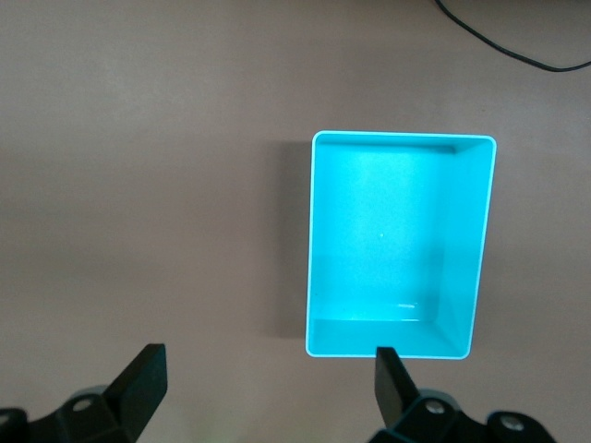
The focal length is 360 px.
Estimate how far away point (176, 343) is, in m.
0.615
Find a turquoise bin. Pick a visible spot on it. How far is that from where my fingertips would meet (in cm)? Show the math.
Where the fingertips would meet: at (274, 353), depth ~ 16.4 cm
Turquoise bin: at (399, 200), depth ~ 57.2 cm
Forward = object depth - fingertip depth = 57.2 - 16.4 = 40.8 cm
Right of the fingertips ~ 17.4 cm
Down from the fingertips ~ -9.5 cm
Straight-line distance = sqrt(forward**2 + right**2 + down**2) = sqrt(40.8**2 + 17.4**2 + (-9.5)**2) = 45.4 cm
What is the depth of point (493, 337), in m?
0.617
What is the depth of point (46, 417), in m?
0.106
